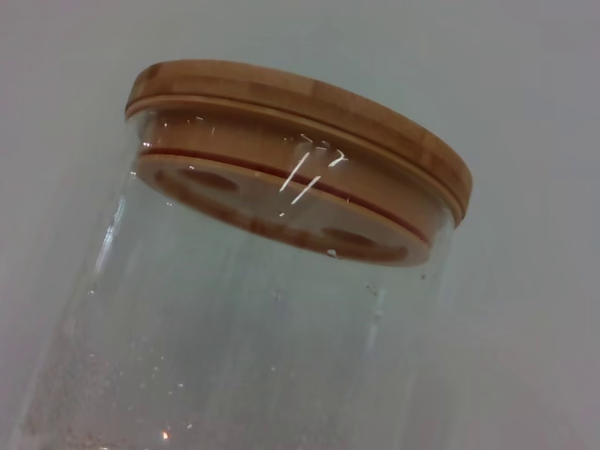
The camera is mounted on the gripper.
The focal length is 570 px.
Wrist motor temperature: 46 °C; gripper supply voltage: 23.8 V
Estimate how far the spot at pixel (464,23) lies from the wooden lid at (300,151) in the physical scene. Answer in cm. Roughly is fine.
approximately 27 centimetres

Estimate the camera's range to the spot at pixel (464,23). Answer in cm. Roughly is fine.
approximately 40 centimetres

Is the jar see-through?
Yes, the jar is see-through.

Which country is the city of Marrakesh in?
Marrakesh is in Morocco.

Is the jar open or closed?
The jar is closed, with its lid fitted in the top.

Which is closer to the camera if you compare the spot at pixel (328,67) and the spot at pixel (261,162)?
the spot at pixel (261,162)

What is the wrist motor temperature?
The wrist motor temperature is 46 °C.

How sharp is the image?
The image is rather soft and slightly blurry.

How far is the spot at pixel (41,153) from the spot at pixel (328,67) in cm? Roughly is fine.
approximately 18 centimetres

